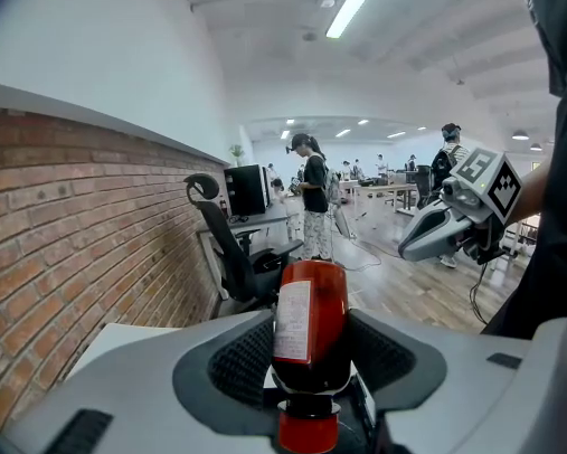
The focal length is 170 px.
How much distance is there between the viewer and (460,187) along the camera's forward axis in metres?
0.161

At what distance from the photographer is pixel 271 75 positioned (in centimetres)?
235.3

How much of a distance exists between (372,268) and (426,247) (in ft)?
5.800

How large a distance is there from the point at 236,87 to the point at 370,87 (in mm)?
2475

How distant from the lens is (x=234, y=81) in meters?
2.351

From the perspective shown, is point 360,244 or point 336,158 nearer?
point 360,244

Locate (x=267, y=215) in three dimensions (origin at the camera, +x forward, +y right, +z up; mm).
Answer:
(1632, -152, 113)

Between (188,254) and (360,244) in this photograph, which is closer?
(188,254)

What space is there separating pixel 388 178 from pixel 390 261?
2.089 metres

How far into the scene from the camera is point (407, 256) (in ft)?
0.665

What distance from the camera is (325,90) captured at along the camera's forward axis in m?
2.461

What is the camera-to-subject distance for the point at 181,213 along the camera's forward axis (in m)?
1.263

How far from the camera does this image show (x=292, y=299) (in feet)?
0.341

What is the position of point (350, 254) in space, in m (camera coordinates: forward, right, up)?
(2.128, 0.892, -0.373)

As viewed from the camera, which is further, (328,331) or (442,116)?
(442,116)

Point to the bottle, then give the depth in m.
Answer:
(309,324), 0.096 m

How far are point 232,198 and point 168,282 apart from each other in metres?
0.989

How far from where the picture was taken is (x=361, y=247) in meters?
2.216
